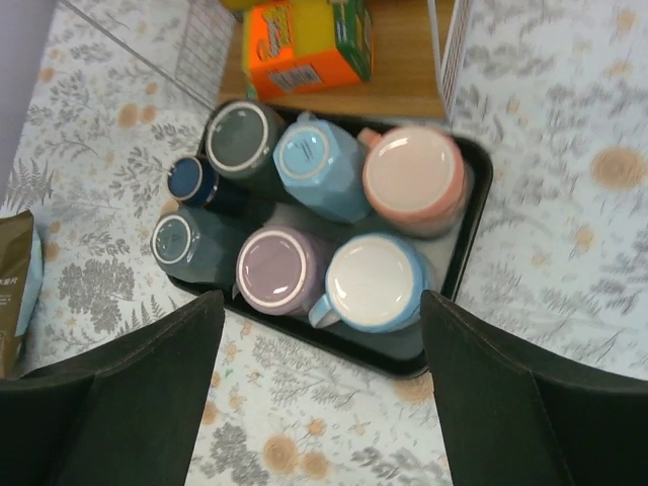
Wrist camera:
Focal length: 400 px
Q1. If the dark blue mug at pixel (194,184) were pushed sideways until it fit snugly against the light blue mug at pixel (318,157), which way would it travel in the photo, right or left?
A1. right

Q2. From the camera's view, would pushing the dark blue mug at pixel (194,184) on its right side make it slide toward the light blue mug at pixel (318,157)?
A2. no

